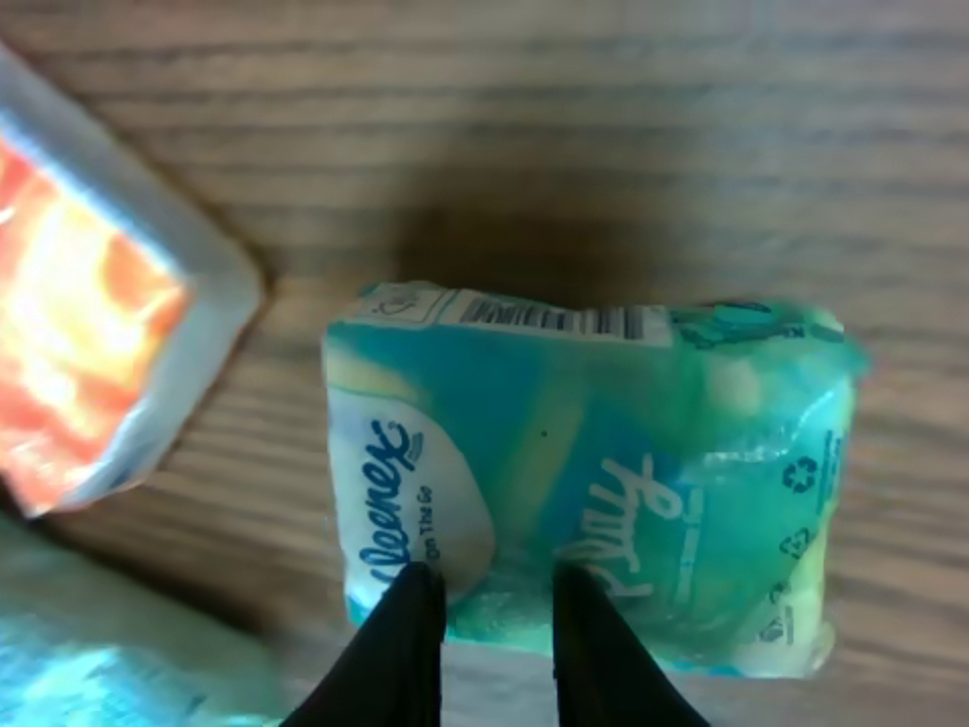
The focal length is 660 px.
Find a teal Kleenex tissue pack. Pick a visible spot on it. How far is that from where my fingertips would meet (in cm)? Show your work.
Where the fingertips would meet: at (514, 601), depth ~ 9.5 cm
Teal Kleenex tissue pack: at (594, 495), depth ~ 8.2 cm
Ahead = object depth - fingertip depth = 8.2 - 9.5 = -1.3 cm
Right of the fingertips ~ 1.0 cm
Down from the fingertips ~ -1.8 cm
Straight-line distance = sqrt(ahead**2 + right**2 + down**2) = sqrt((-1.3)**2 + 1.0**2 + (-1.8)**2) = 2.4 cm
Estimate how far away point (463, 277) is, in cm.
11.4
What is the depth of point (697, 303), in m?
0.110
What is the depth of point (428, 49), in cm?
10.7
